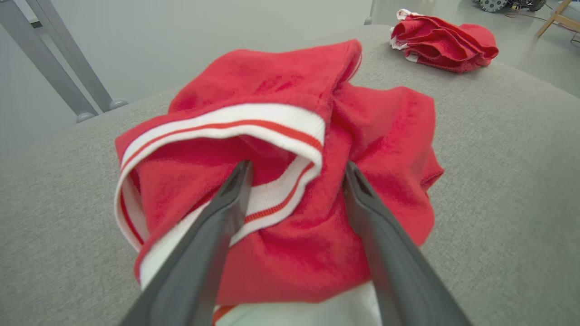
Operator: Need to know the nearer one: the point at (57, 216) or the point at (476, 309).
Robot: The point at (476, 309).
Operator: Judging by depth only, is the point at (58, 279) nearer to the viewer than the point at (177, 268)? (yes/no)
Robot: No.
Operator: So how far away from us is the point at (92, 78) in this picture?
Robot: About 469 millimetres.
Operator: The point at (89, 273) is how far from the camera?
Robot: About 141 millimetres.
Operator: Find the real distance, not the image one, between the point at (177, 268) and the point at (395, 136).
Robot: About 108 millimetres.
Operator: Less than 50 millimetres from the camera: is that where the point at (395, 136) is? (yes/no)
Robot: No.
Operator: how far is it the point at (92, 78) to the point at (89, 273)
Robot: About 509 millimetres.
